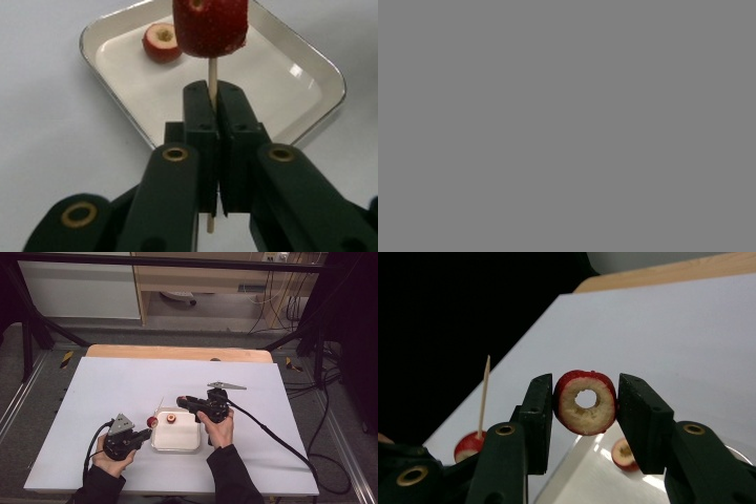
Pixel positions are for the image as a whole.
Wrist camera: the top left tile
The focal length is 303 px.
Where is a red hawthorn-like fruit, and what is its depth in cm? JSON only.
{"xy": [211, 4], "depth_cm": 8.3}
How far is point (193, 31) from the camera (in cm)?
8.7
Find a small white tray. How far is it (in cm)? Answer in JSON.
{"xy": [314, 71], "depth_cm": 23.2}
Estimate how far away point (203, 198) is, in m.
0.078
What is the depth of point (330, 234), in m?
0.048
